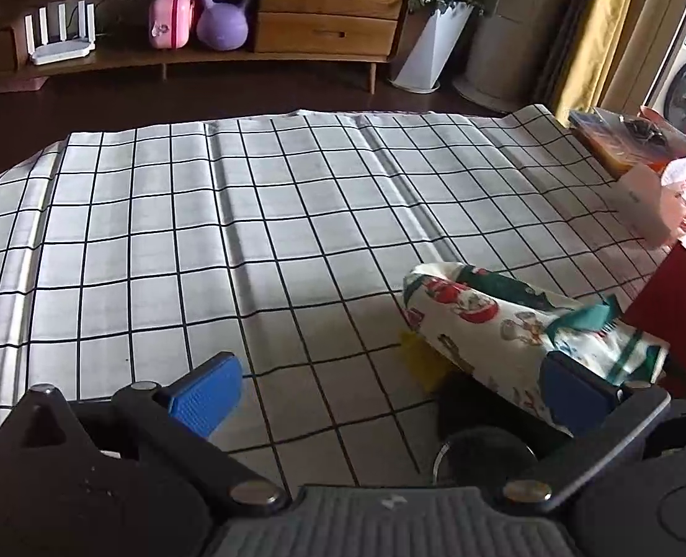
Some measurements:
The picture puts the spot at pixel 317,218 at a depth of 37.6 cm.
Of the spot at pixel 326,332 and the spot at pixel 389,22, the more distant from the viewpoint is the spot at pixel 389,22.
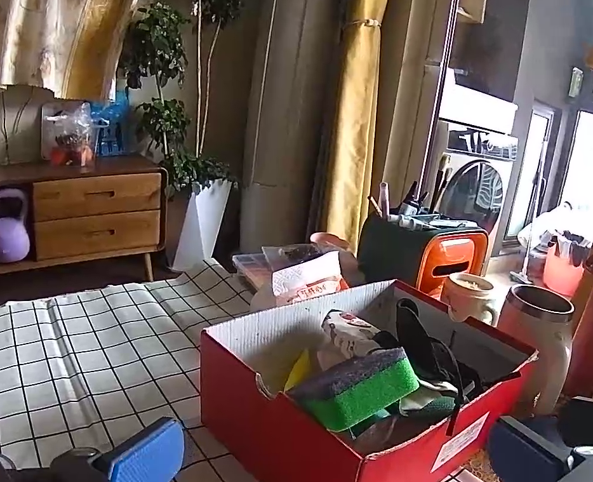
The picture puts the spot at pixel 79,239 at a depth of 158.5 cm.
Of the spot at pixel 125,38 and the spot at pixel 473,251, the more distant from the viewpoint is the spot at pixel 125,38.
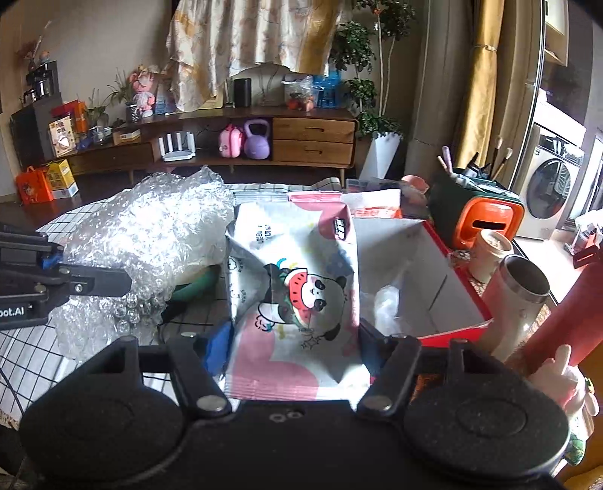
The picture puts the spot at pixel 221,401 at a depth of 5.8 cm.
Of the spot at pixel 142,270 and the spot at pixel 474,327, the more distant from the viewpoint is the spot at pixel 474,327.
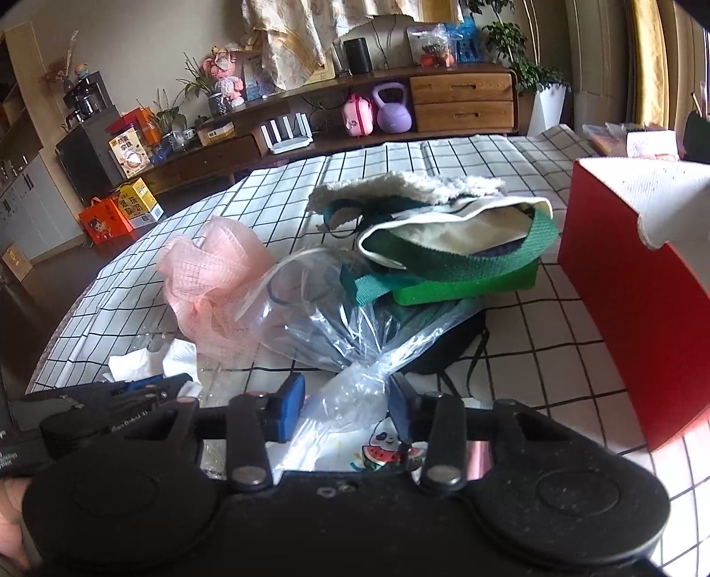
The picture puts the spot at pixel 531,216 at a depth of 16.2 cm.
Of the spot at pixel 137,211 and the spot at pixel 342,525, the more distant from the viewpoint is the spot at pixel 137,211.
